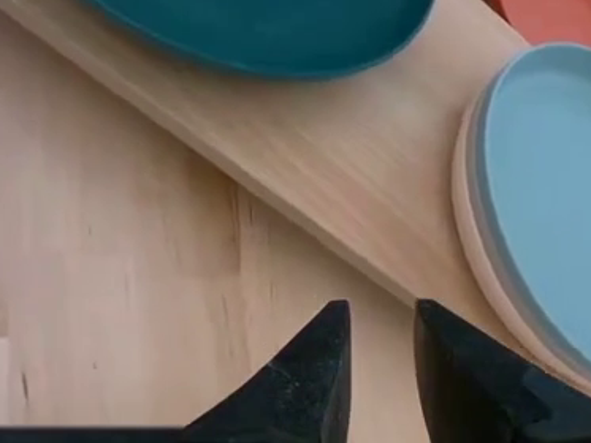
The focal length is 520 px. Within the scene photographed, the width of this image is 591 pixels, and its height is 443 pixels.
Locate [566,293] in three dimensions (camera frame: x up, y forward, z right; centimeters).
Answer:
(-3.4, 23.3, 12.9)

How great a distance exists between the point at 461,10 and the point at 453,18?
0.035 feet

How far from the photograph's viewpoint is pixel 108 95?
0.246 metres

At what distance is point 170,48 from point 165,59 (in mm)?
29

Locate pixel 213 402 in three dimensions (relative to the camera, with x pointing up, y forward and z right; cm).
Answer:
(-7.6, 21.5, -3.4)

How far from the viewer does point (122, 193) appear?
0.233m

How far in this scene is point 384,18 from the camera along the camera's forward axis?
24.6cm

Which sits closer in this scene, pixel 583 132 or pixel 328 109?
pixel 328 109

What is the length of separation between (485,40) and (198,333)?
0.758 feet

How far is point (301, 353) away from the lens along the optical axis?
0.077 m

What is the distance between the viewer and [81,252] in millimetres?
218

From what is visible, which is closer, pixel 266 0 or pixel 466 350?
pixel 466 350

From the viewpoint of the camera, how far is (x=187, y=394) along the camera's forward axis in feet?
0.699

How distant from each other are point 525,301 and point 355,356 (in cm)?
8.4

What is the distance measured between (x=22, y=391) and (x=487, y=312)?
19.2 cm

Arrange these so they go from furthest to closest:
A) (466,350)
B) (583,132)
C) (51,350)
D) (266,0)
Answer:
(583,132)
(266,0)
(51,350)
(466,350)

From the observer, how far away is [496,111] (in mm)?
252

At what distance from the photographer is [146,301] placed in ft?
0.723

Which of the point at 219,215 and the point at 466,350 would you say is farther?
the point at 219,215

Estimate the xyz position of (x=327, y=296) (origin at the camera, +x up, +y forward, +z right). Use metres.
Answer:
(-0.037, 0.251, 0.016)

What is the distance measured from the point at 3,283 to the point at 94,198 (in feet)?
0.158

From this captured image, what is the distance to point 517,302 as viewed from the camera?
0.208 meters

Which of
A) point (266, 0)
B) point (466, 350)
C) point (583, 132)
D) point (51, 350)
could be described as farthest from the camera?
point (583, 132)
